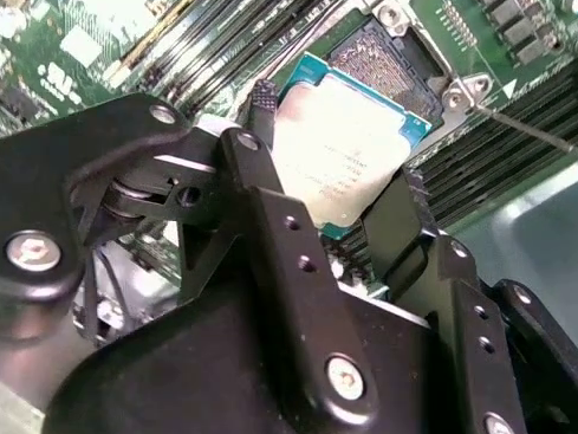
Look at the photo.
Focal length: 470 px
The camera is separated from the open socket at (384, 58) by 0.185 metres.
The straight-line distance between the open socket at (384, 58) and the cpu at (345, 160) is 0.066 metres.
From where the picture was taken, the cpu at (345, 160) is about 0.143 metres away.
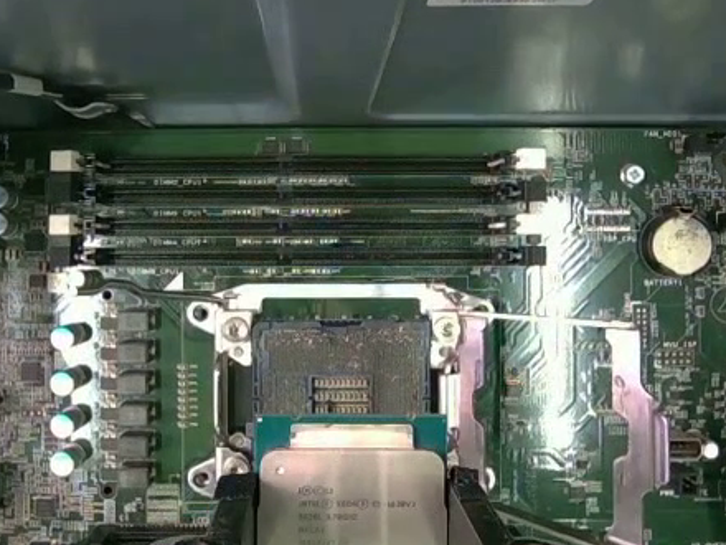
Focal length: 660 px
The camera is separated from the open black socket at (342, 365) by 0.220 metres.
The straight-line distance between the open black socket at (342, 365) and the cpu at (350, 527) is 0.073 metres.
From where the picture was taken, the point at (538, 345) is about 0.227 metres away.
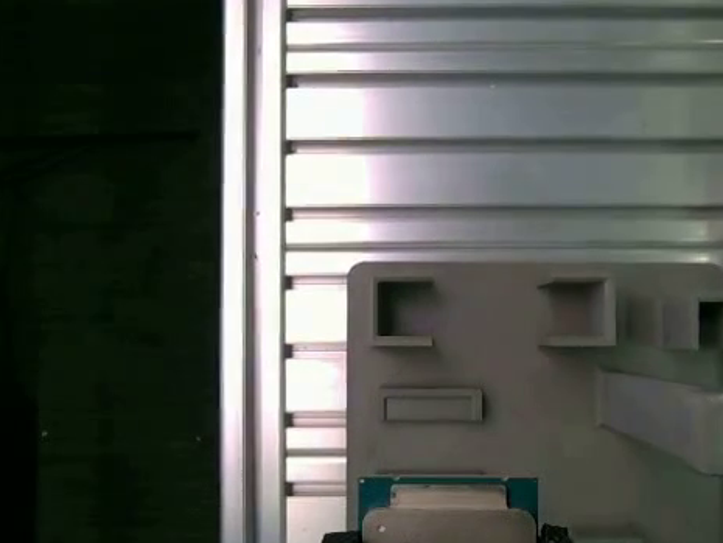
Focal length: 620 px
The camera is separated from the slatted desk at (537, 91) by 0.364 metres.
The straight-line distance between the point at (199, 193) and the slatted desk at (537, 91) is 0.965 metres.
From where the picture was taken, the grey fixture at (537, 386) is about 0.340 metres away.
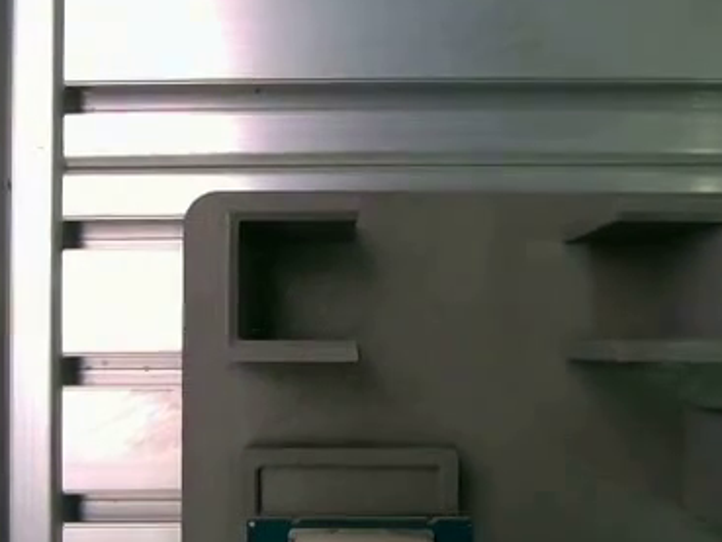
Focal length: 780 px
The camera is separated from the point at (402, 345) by 0.220 metres.
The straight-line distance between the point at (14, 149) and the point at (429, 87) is 0.124 metres.
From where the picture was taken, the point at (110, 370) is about 0.223 metres away.
